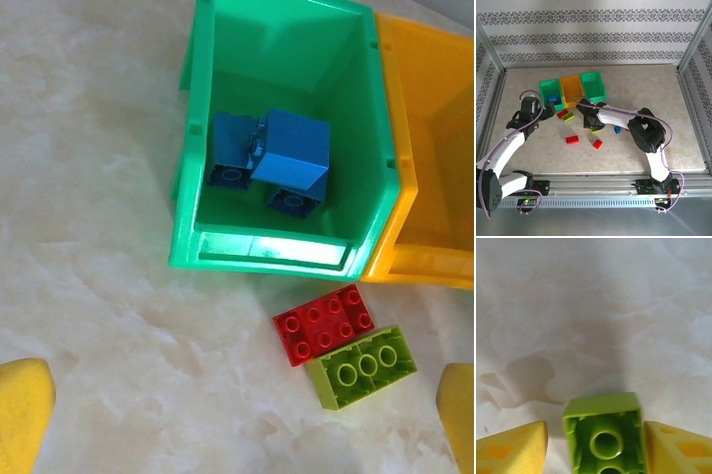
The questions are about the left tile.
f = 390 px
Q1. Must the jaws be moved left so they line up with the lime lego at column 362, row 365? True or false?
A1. False.

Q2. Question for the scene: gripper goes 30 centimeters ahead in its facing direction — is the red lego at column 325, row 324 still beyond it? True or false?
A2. False.

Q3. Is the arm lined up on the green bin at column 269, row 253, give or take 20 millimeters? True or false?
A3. False.

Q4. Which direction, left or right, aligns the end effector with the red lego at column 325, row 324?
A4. Right.

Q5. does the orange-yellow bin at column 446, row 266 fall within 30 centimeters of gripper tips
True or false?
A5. True.

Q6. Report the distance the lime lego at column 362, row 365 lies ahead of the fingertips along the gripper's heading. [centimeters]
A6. 11.8 centimeters.

